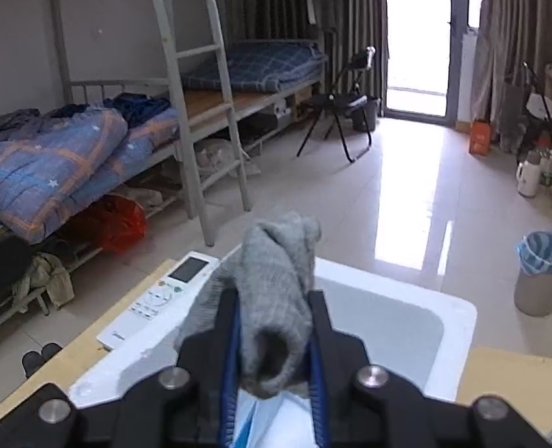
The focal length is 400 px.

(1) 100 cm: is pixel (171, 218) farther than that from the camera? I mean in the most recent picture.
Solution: yes
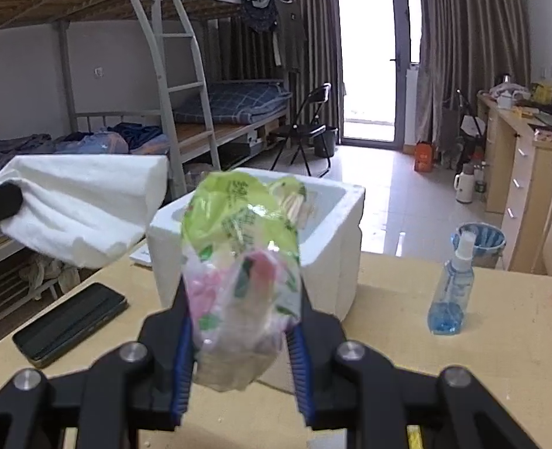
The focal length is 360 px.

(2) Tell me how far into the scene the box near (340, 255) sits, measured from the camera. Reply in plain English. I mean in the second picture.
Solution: The box near (340, 255) sits about 33 cm away.
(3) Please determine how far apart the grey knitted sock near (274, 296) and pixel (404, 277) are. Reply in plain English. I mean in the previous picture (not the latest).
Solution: That's roughly 161 cm.
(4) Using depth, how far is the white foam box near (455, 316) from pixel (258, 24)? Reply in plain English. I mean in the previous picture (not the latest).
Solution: Somewhere around 387 cm.
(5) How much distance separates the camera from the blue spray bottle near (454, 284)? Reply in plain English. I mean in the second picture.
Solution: About 37 cm from the camera.
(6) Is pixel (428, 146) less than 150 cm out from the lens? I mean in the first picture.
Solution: no
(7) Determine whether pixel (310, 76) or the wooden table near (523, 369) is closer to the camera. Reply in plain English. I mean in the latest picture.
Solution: The nearer one is the wooden table near (523, 369).
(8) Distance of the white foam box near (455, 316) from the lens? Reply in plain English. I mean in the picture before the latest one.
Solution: It's roughly 22 cm from the lens.
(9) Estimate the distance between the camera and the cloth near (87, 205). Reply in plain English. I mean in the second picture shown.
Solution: It's 15 cm away.
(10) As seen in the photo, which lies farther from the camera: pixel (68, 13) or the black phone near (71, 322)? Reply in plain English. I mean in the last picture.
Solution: pixel (68, 13)
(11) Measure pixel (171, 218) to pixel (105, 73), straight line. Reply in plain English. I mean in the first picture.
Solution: About 123 cm apart.
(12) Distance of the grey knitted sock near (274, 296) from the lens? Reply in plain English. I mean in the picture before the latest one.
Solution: 11 cm.
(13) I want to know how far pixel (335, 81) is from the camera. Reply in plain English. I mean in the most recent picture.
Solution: 350 cm, roughly.
